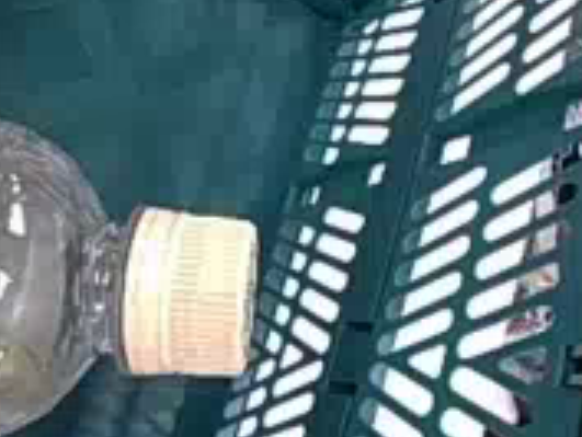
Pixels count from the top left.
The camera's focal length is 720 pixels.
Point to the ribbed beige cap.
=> (192, 294)
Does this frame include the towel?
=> nope
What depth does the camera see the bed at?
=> not in this picture
